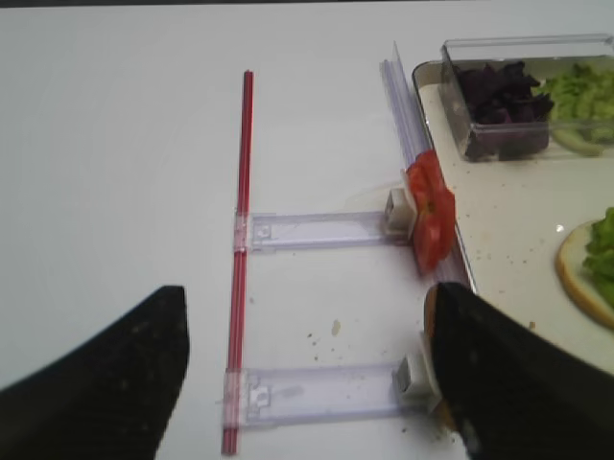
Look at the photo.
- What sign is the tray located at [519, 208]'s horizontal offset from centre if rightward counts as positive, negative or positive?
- positive
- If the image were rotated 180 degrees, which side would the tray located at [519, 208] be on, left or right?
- left
